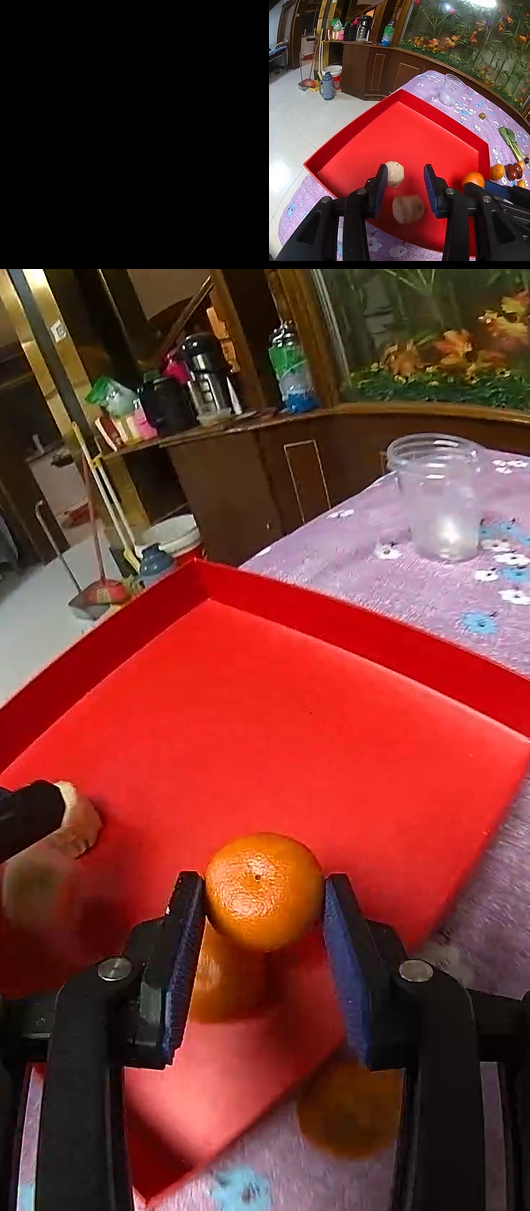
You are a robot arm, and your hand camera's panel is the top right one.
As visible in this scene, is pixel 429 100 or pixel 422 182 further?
pixel 429 100

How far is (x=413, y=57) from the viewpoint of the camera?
115.7cm

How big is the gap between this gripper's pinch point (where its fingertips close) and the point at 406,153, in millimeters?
61

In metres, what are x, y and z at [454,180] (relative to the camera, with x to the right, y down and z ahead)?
(0.090, 0.082, 0.178)

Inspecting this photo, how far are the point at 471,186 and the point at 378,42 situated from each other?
5.080ft

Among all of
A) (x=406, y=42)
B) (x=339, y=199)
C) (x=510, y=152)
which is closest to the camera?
(x=339, y=199)

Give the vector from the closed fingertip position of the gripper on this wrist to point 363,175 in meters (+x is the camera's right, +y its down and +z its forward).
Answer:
(-0.053, 0.018, 0.019)

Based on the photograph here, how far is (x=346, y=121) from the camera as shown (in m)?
1.244

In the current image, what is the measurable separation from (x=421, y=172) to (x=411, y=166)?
0.057 feet

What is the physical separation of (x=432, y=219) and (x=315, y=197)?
15.2cm

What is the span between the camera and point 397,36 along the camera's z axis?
3.532 ft

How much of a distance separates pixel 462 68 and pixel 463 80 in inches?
5.66

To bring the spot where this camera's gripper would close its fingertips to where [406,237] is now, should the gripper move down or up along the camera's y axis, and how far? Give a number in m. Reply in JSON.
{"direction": "down", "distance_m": 0.085}

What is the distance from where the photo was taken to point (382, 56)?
3.949 feet

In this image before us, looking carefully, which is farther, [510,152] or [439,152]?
[510,152]

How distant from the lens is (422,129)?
239 millimetres

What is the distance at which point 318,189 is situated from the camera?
117 millimetres

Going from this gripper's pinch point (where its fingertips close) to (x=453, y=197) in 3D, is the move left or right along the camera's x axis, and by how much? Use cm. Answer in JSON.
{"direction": "right", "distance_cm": 2.7}

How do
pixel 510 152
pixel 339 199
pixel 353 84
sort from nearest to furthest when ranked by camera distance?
pixel 339 199 → pixel 510 152 → pixel 353 84

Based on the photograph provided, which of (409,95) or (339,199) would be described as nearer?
(339,199)

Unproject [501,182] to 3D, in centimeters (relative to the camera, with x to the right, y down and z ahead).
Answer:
(23.8, 12.0, 19.6)

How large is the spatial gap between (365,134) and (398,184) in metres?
0.095

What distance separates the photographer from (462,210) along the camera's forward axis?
0.053 metres

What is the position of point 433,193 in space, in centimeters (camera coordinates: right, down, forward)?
(2.3, 4.3, 7.5)

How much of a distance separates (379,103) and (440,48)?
4.110 feet

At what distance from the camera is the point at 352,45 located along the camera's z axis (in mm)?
1104

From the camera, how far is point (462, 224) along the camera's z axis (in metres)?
0.043
